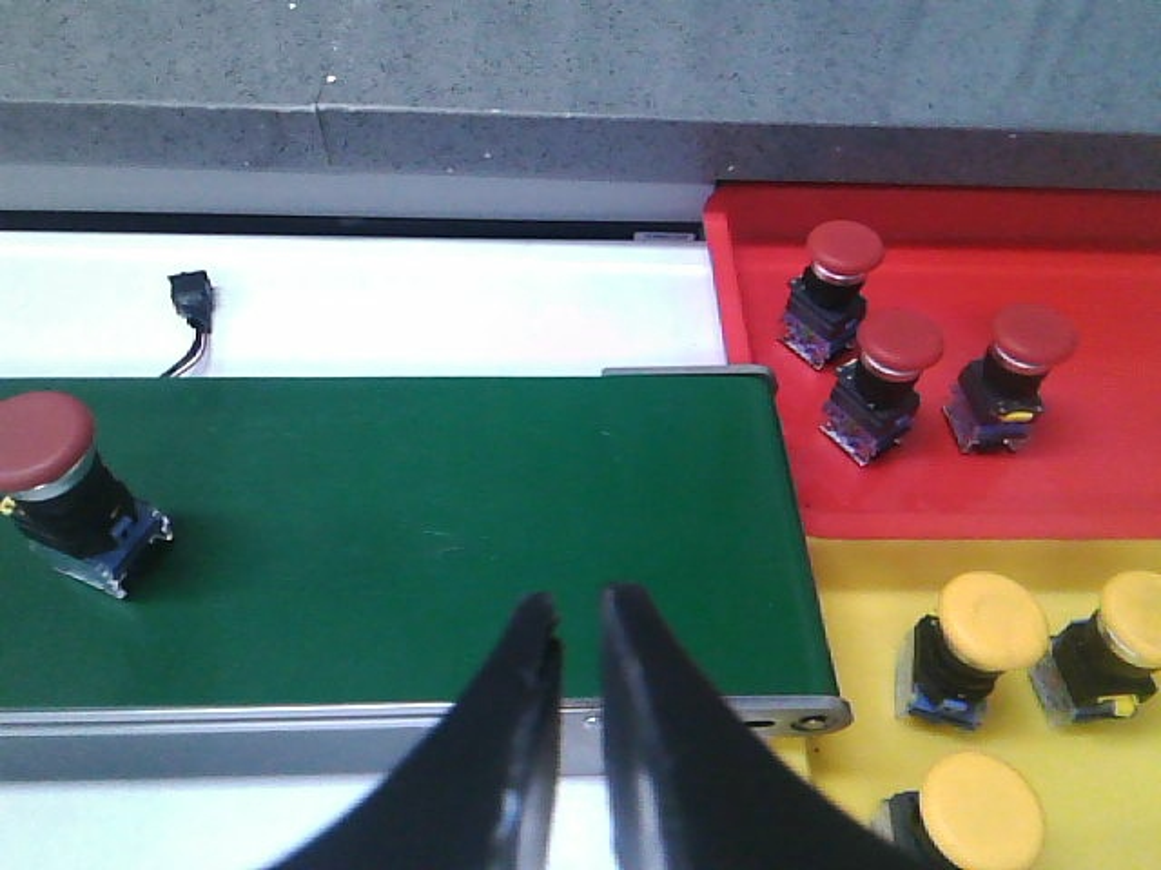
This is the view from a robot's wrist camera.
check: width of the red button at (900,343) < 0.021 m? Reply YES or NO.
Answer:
NO
